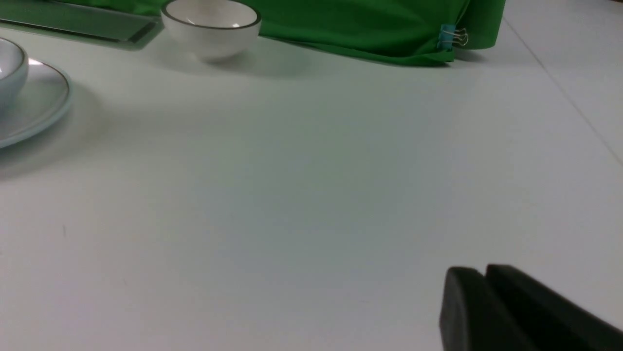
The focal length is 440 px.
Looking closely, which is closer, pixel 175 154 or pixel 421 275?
pixel 421 275

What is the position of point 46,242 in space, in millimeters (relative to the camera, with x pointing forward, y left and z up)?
(294, 181, -39)

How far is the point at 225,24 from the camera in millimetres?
575

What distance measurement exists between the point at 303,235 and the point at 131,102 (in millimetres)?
245

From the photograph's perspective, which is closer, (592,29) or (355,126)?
(355,126)

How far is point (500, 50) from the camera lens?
70.1cm

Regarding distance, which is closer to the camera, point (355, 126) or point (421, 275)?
point (421, 275)

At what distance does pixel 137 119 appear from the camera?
0.42m

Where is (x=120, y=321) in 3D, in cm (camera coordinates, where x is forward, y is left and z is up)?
(25.6, 11.5, -7.9)

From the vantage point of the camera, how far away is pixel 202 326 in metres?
0.26

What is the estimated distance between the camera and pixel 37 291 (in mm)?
264

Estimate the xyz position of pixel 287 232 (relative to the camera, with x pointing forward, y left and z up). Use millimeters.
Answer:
(328, 25, -36)

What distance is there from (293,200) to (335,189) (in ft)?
0.13

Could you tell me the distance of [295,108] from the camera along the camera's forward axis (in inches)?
18.87

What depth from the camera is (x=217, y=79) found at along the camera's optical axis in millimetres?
508

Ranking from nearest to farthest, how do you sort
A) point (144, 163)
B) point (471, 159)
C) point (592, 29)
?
1. point (144, 163)
2. point (471, 159)
3. point (592, 29)

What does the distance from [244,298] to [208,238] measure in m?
0.06

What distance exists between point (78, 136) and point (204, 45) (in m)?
0.18

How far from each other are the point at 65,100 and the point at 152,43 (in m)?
0.20

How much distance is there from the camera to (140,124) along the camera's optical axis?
41.7 centimetres

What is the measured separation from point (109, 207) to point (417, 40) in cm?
47.5

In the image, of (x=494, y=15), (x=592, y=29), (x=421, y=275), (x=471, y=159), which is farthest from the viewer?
(x=592, y=29)

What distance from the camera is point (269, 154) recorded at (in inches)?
15.94
